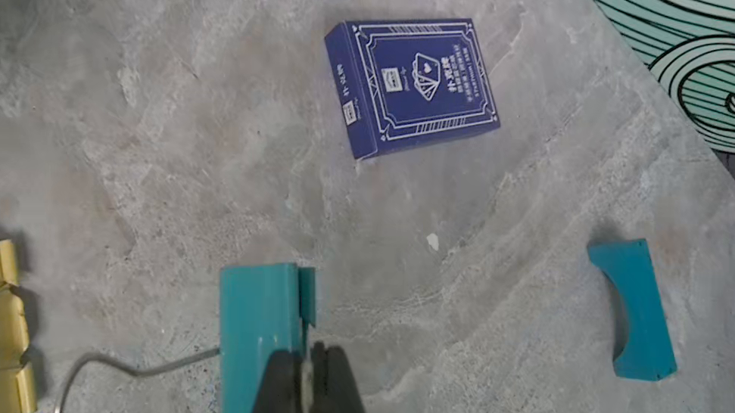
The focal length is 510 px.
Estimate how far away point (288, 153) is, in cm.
23.2
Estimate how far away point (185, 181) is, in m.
0.203
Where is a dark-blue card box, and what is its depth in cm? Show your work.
Position in the image: (414, 88)
Endpoints: (399, 20), (426, 143)
Span in pixels = √((426 − 399)² + (143 − 20)²) = 126 px
True span ≈ 6.2 cm
Depth = focal length × true span ÷ span in pixels = 510 × 6.2 ÷ 126 = 25.1 cm
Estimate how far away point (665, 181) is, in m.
0.439
